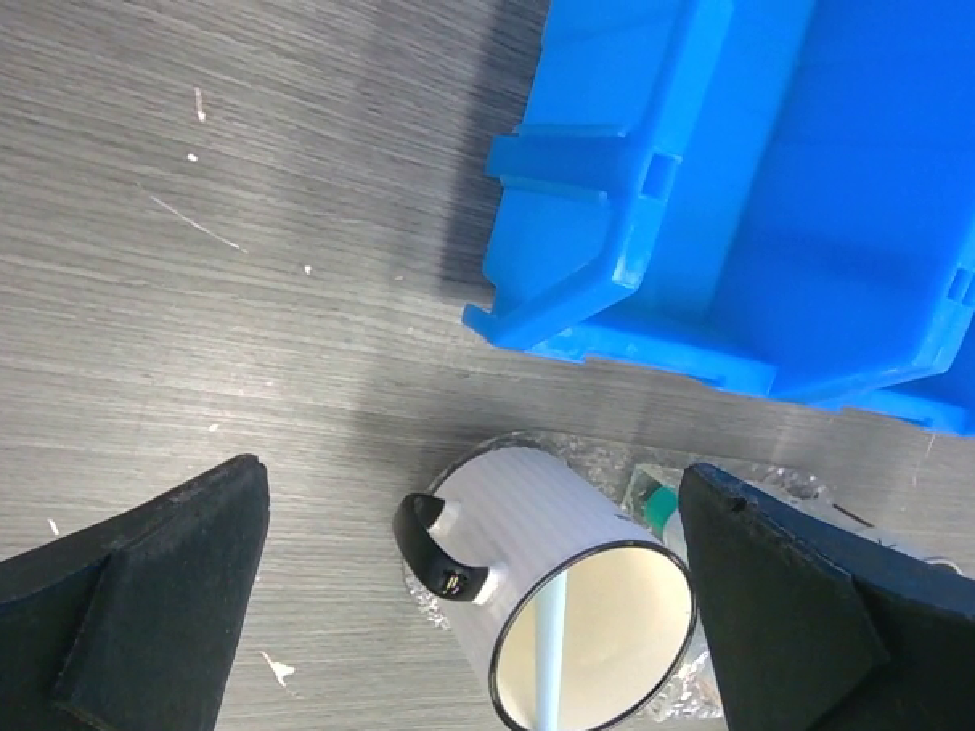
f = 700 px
(1) What is the lateral distance, with direction, from the gripper tips to the white mug near 622,627? Reply in plain English.
Solution: The TCP must translate sideways to align with the white mug near 622,627, by 2.4 inches to the right.
(2) Robot self-check: advance 0.6 inches in gripper direction; still short of the white mug near 622,627?
Solution: yes
